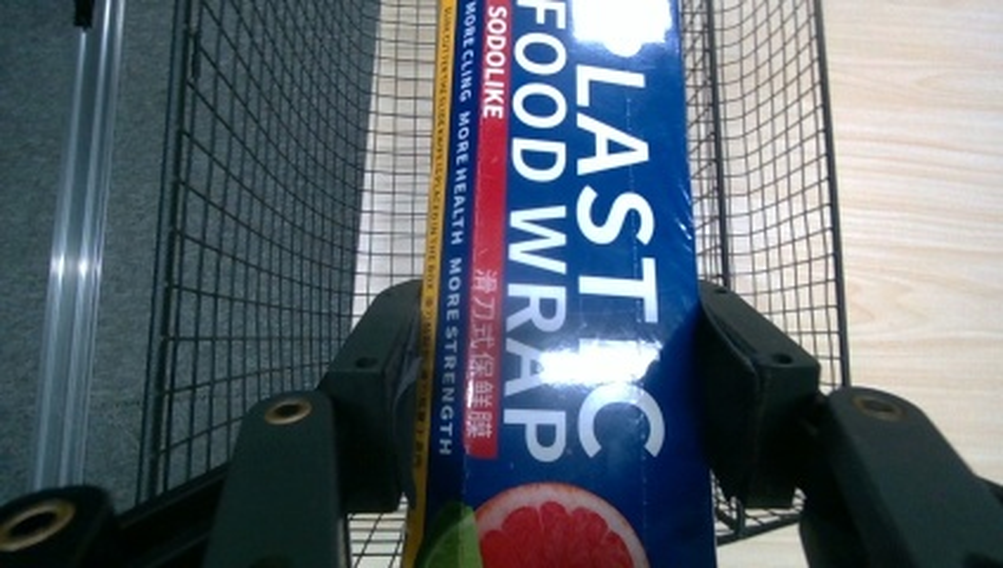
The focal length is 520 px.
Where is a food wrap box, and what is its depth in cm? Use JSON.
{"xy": [561, 476], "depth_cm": 7.8}
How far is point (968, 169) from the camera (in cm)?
38.5
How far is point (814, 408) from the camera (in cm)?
7.2
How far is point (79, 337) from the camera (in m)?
0.953
